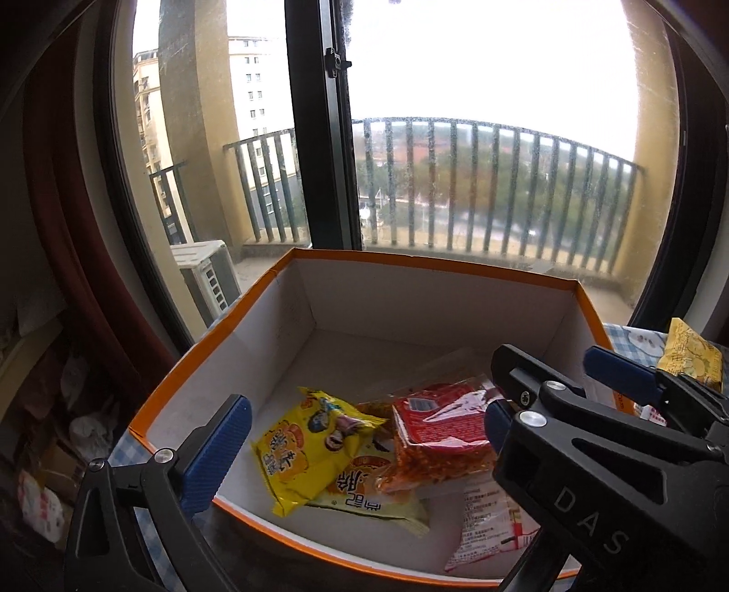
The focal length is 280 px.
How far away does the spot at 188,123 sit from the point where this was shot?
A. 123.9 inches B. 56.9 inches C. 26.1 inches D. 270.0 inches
B.

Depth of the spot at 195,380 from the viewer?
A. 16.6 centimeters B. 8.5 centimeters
A.

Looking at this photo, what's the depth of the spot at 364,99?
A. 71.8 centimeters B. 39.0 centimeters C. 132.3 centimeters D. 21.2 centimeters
B.

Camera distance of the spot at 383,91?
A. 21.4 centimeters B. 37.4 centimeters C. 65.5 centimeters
B.

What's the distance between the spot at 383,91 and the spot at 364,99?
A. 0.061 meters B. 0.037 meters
B.

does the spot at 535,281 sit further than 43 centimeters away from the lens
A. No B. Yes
A.

